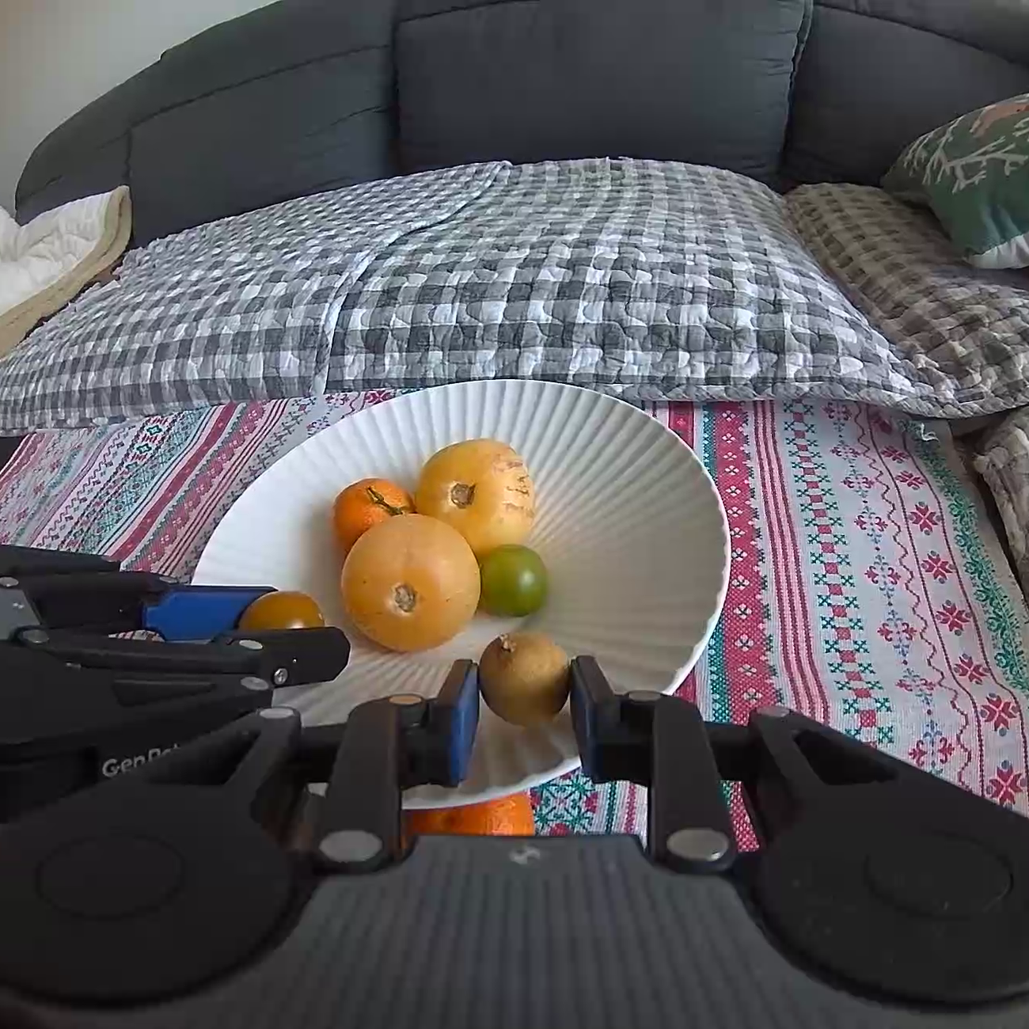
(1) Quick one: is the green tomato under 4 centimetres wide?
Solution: yes
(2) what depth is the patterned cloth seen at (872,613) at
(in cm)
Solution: The range from the camera to the patterned cloth seen at (872,613) is 21.2 centimetres.
